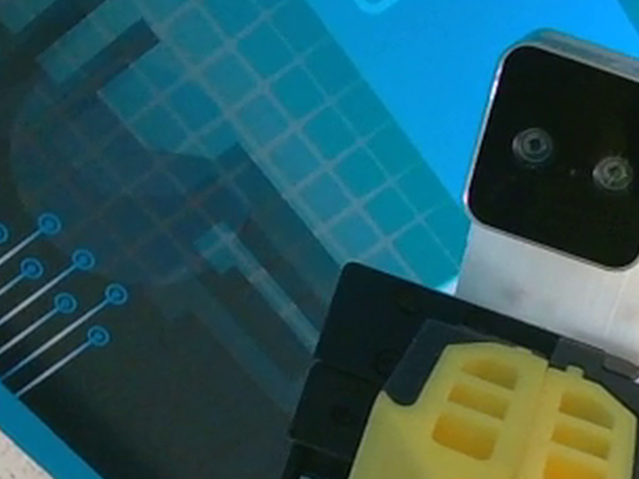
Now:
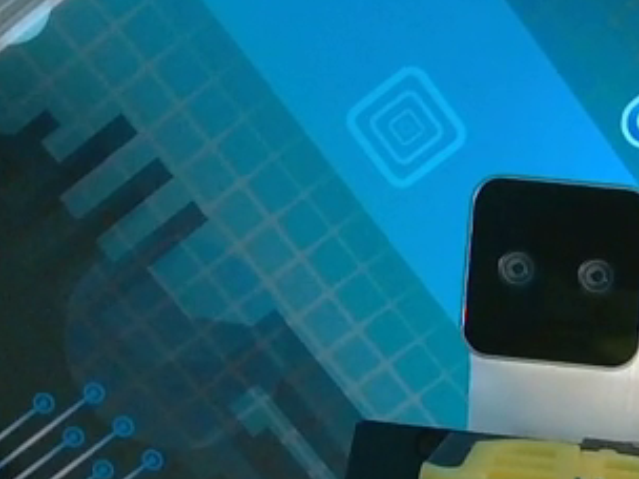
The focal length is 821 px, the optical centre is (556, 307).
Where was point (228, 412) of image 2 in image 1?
[192, 249]
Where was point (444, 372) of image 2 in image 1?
[418, 216]
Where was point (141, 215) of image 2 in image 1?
[86, 32]
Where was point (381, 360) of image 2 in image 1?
[352, 201]
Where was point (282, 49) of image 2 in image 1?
out of view
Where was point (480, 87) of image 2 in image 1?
out of view
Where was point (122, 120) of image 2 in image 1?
out of view
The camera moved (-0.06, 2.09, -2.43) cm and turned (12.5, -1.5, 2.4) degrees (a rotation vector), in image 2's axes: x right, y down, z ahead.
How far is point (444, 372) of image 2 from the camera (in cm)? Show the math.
Same point in image 1: (418, 216)
Lens distortion: small
Without the rotation = (418, 216) rotated by (-12.5, 1.5, -2.4) degrees = (440, 401)
Shift in y = 401 - 372 = 29 px
Pixels from centre = 401 - 307 = 94 px
Depth = (focal length * move down - pixels from centre * move ahead) / shift = (821 * 2.09 - 94 * (-2.43)) / 29 = (1715.89 - (-228.42)) / 29 = 1944.31 / 29 = 67.0 cm
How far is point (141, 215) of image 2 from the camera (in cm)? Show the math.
Same point in image 1: (86, 32)
Lens distortion: too large to triangulate
Depth: about 65.6 cm
